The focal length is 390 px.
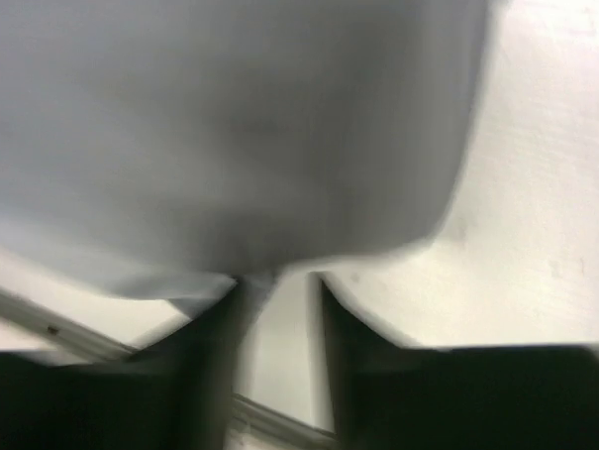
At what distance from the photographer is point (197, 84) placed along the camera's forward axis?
15.6 cm

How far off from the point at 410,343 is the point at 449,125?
4.18 inches

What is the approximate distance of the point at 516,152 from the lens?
0.469ft

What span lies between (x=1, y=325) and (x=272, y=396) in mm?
227

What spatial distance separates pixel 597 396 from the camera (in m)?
0.031

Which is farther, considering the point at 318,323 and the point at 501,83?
the point at 318,323

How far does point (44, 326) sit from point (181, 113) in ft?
0.712

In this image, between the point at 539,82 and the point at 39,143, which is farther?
the point at 39,143

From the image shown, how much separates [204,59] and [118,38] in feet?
0.126

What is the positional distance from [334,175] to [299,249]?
41 millimetres

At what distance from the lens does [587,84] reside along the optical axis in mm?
129

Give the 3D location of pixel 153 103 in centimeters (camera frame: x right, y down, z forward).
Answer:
(-6.2, -5.1, 16.5)

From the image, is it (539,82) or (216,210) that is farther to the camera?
(216,210)

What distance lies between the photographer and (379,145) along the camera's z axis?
0.486 ft

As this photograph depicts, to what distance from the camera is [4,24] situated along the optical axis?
17.0 centimetres

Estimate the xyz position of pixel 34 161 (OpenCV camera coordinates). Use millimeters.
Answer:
(-135, -33, 197)

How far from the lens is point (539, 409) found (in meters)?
0.030

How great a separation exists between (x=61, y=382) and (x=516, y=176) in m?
0.154

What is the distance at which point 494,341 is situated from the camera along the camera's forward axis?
0.177m

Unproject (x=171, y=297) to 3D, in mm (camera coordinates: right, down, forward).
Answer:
(-73, 42, 222)

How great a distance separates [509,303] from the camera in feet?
0.550
